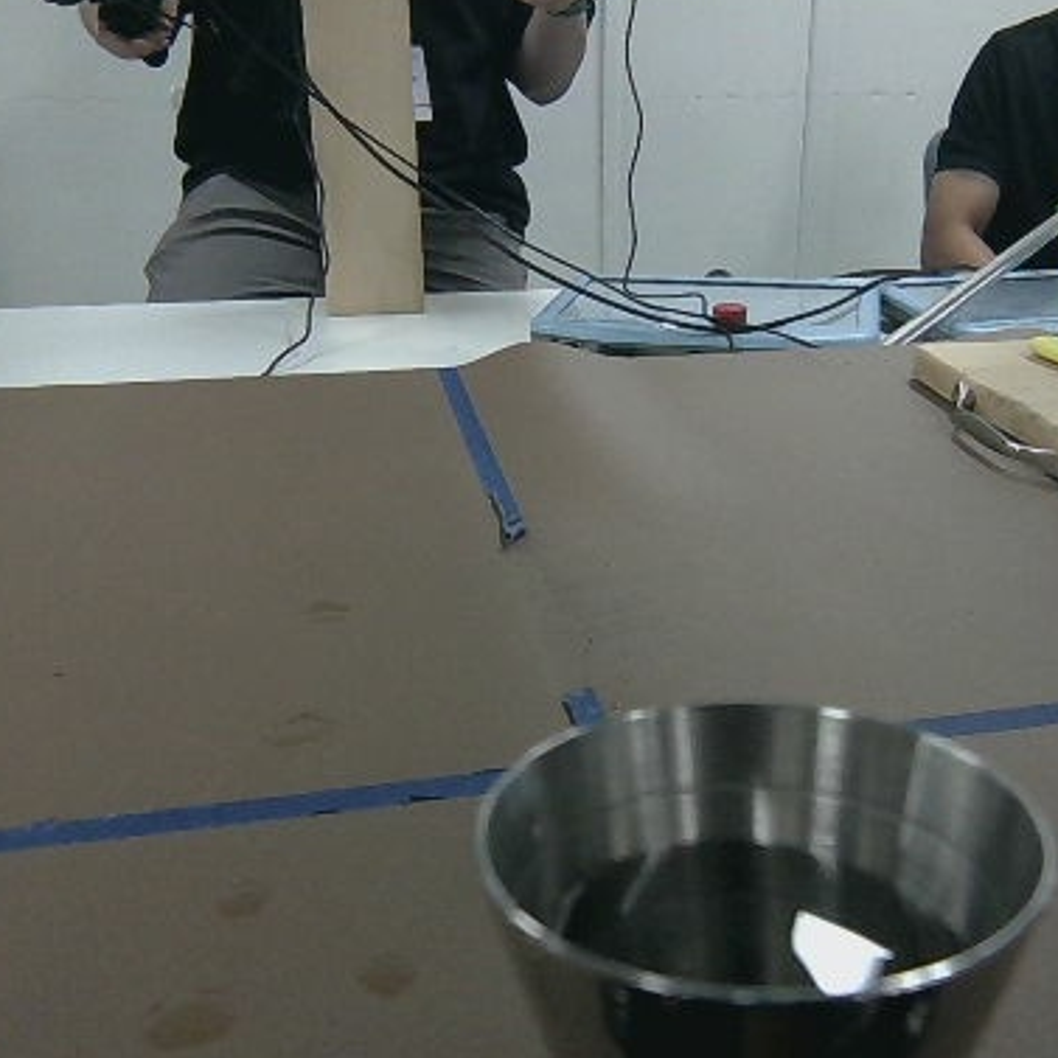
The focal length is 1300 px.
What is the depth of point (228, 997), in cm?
25.8
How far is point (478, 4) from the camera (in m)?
1.553
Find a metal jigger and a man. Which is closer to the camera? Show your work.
Metal jigger: pixel (764, 907), depth ~ 12.6 cm
Man: pixel (1020, 136), depth ~ 184.3 cm
Comparison: 12.6 < 184.3
Answer: metal jigger
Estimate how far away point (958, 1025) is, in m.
0.104
